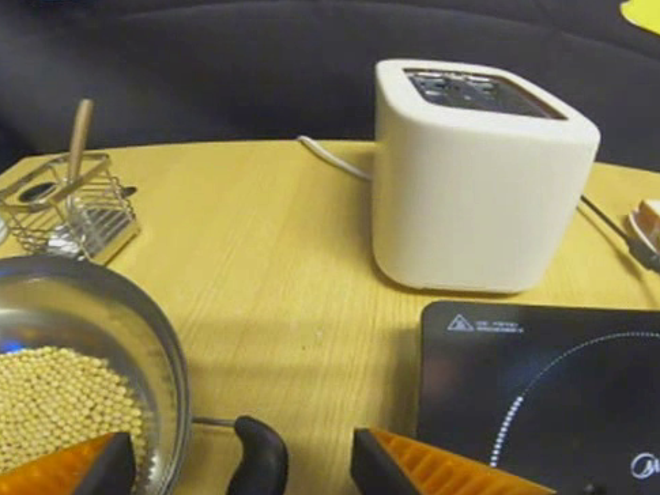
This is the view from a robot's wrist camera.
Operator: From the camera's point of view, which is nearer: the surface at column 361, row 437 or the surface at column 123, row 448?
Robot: The surface at column 123, row 448.
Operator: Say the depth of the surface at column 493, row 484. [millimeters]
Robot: 89 millimeters.
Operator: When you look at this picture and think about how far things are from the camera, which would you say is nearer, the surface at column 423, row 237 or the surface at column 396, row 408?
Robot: The surface at column 396, row 408.
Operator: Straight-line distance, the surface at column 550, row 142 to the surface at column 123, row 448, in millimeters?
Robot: 249 millimeters.
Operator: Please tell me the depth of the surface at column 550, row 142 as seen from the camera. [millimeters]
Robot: 185 millimeters.
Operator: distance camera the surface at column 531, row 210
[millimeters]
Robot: 220 millimeters.
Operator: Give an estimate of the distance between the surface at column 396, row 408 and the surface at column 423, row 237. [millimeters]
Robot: 115 millimeters.
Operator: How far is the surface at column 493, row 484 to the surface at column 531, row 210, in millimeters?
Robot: 179 millimeters.
